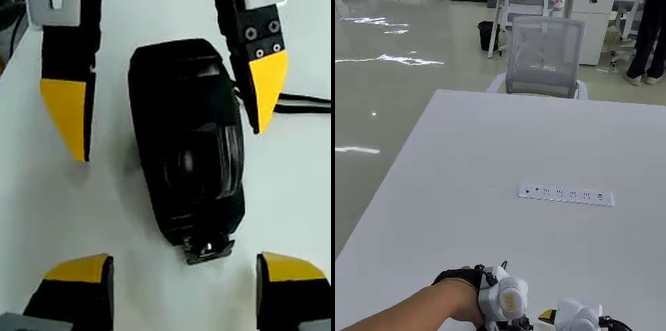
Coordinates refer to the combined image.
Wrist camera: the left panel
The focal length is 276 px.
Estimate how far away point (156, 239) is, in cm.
14.5
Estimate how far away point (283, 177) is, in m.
0.167
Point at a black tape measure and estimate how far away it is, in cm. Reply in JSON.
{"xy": [185, 137], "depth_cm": 10.2}
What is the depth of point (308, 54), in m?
0.259
